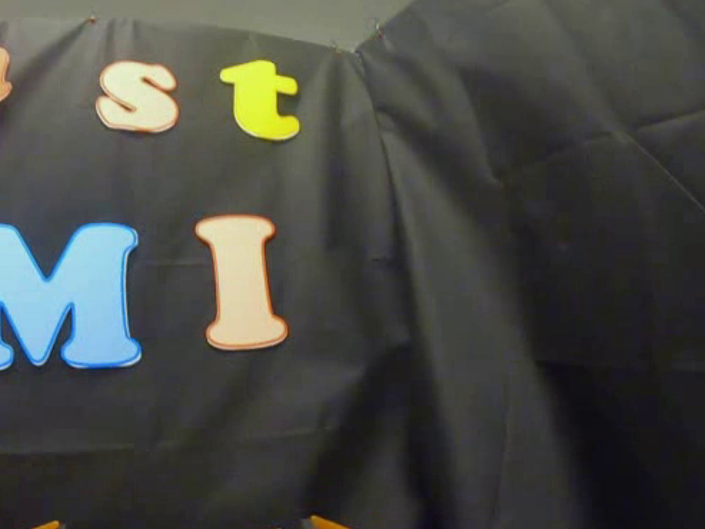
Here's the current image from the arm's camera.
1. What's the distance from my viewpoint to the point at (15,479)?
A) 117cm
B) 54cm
B)
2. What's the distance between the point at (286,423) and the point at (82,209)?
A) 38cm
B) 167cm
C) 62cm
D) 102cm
C)
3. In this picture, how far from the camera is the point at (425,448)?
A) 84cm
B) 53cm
A)
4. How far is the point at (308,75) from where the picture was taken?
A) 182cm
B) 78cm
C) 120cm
C)
